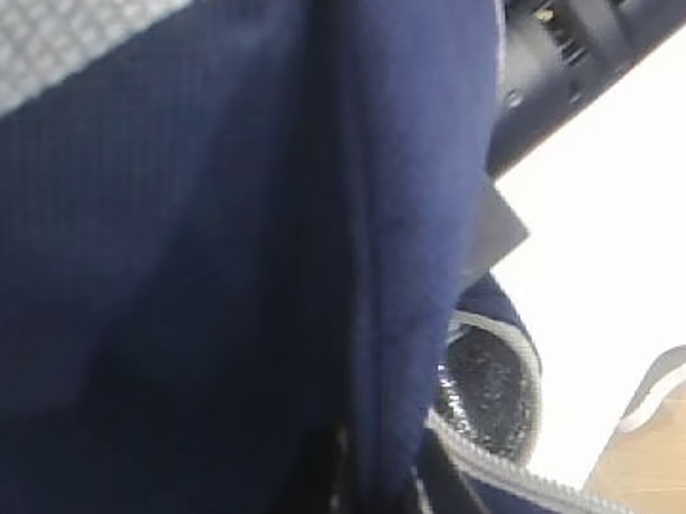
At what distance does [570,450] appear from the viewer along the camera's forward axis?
400 millimetres

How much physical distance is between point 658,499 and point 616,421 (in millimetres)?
1156

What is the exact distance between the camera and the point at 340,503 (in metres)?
0.095

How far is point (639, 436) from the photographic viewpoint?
1478mm

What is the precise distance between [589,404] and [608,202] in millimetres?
100

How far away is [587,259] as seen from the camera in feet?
1.413

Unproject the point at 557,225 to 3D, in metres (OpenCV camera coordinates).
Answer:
(0.098, -0.014, 0.425)

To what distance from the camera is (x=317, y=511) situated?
0.093m

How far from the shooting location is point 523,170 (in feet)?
1.383

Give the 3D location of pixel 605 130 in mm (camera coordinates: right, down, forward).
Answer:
(128, -62, 458)

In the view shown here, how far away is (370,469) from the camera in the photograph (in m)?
0.106

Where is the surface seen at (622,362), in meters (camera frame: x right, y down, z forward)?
(0.128, 0.048, 0.428)

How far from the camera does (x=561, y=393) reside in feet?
1.324

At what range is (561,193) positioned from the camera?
43.1 cm

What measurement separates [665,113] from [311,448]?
1.395ft
